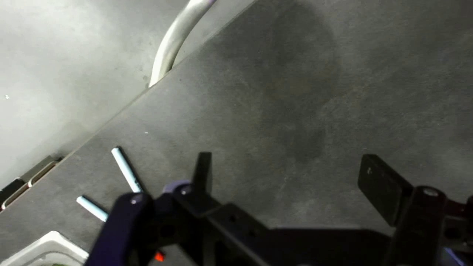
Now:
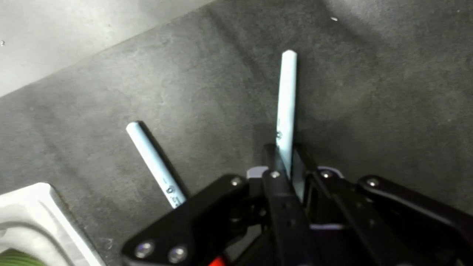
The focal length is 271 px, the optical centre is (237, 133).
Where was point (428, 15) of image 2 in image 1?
[189, 120]
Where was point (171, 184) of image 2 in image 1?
hidden
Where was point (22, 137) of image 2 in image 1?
[33, 214]
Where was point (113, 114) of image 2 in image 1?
[69, 194]
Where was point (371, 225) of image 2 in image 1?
on the gripper
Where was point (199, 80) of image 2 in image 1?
[101, 171]
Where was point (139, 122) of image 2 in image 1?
[82, 194]
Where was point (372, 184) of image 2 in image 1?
on the gripper
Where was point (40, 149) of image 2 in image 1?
[44, 217]
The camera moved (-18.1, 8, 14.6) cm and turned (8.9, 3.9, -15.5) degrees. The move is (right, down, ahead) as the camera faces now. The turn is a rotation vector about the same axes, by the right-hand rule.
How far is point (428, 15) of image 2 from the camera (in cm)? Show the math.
Same point in image 1: (189, 120)
Lens distortion: small
With the camera's turn undone = (189, 120) rotated by (-8.9, -3.9, 15.5) degrees = (169, 147)
Disparity in x = 169 - 428 = -259 px
Pixels from centre = 169 - 237 = -68 px
Depth = (focal length * move right - pixels from centre * move ahead) / disparity = (271 * (-18.1) - (-68) * 14.6) / (-259) = (-4905.1 - (-992.8)) / (-259) = -3912.3 / (-259) = 15.1 cm
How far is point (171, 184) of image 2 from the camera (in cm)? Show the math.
Same point in image 1: hidden, so can't triangulate
Depth: about 18.9 cm
